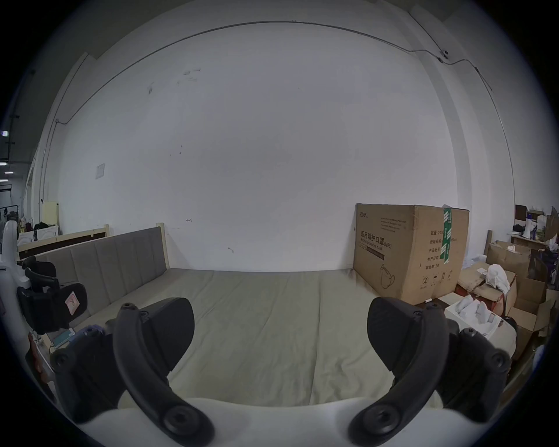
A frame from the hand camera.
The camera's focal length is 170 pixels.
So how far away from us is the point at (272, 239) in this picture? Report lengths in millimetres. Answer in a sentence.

The point at (272, 239) has a depth from the camera of 1160 millimetres.

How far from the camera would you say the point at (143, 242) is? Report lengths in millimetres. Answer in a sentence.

The distance between the lens and the point at (143, 242) is 875 millimetres.

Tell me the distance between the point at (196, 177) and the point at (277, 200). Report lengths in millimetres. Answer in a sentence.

Taking depth into account, the point at (196, 177) and the point at (277, 200) are 646 millimetres apart.

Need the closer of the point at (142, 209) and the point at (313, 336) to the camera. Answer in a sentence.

Of the two, the point at (142, 209) and the point at (313, 336), the one nearest the camera is the point at (313, 336).

